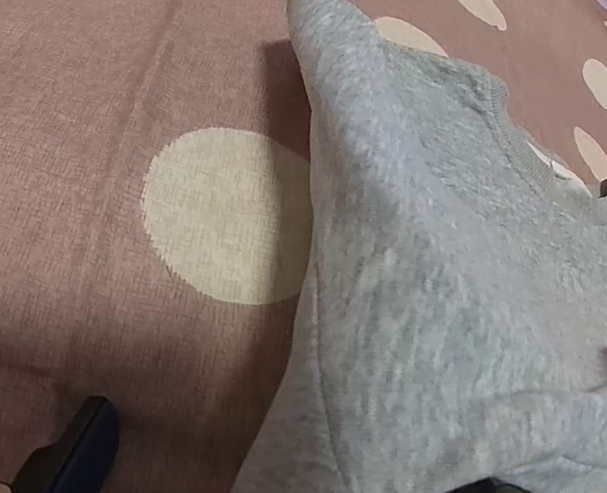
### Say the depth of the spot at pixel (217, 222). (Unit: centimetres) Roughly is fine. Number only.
14

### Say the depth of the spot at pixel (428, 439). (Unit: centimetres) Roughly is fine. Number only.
8

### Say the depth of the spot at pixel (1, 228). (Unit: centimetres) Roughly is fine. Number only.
11

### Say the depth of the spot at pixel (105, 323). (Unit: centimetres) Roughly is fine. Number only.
11

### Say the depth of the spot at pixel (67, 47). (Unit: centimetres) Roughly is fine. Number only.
15

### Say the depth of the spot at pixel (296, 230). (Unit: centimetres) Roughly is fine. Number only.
16

